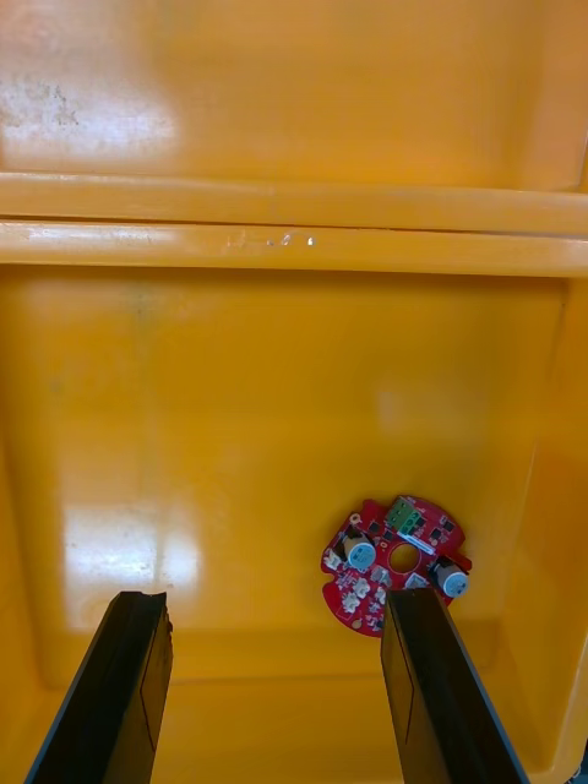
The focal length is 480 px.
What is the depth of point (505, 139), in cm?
23.0
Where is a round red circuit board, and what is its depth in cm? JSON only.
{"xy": [358, 600], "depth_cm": 28.4}
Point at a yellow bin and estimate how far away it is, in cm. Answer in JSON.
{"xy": [219, 289], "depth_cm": 24.0}
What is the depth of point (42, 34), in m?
0.204
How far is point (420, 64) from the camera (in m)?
0.218
